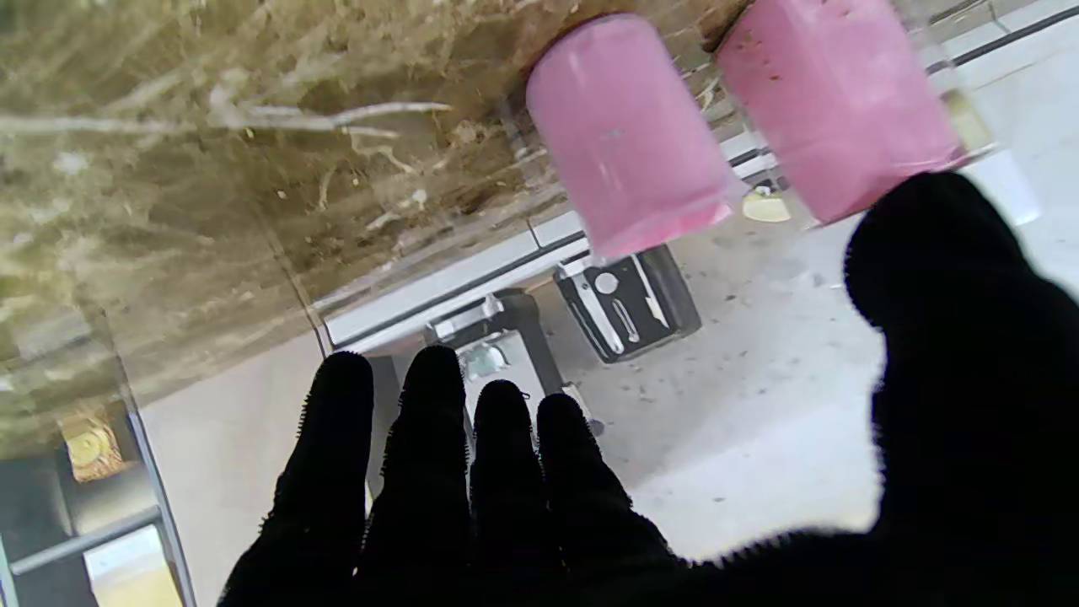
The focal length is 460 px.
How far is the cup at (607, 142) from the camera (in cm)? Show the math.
Physical size ≈ 5.9 cm
Edge pixels: (556, 166), (696, 102)
Size in pixels = sqrt((696 - 556)^2 + (166 - 102)^2) = 154 px
Distance from the camera = focal length * physical size / size in pixels = 460 * 5.9 / 154 = 17.6 cm
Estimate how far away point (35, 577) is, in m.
0.426
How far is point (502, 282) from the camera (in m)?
0.456
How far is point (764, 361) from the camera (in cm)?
40.8
